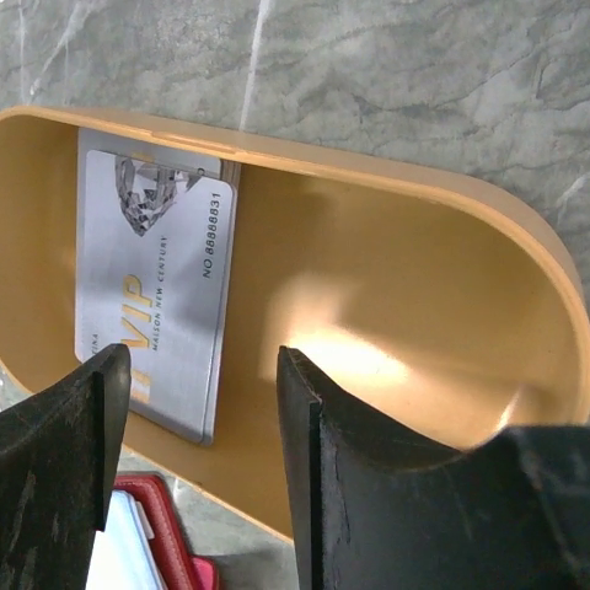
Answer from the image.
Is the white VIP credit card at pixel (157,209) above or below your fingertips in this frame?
above

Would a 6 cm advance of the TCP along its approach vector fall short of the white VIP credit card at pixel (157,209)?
no

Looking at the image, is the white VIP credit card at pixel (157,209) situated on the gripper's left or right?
left

